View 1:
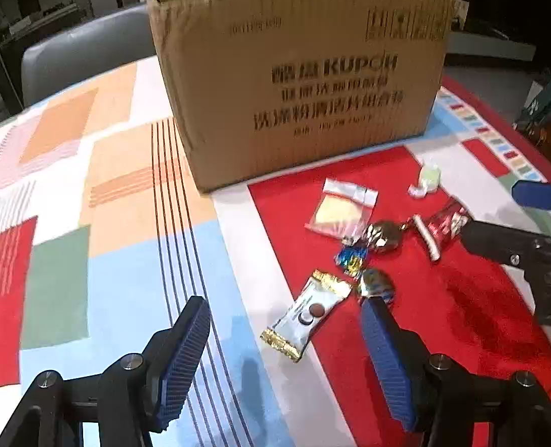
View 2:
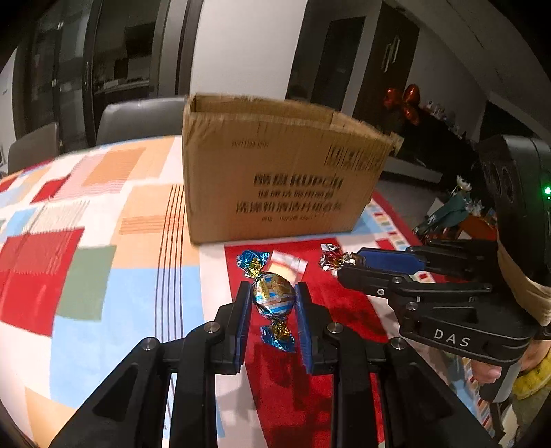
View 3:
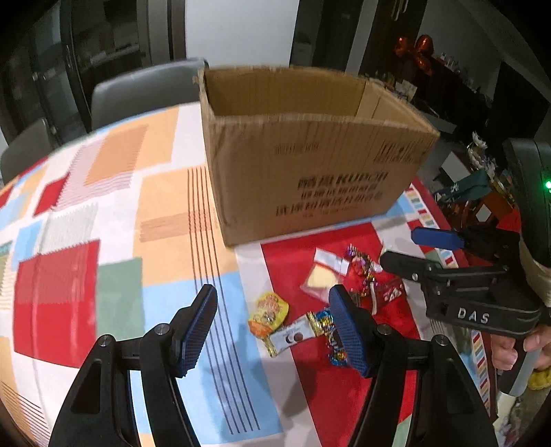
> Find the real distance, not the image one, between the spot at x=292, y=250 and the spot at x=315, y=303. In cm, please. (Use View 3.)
6.6 centimeters or so.
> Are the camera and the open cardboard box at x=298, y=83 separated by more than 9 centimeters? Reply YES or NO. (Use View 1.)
YES
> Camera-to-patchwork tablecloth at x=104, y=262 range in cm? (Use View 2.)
Roughly 19.4 centimeters.
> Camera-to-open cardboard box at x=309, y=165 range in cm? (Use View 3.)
About 15.3 centimeters.
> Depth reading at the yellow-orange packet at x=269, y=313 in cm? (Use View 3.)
About 18.3 centimeters from the camera.
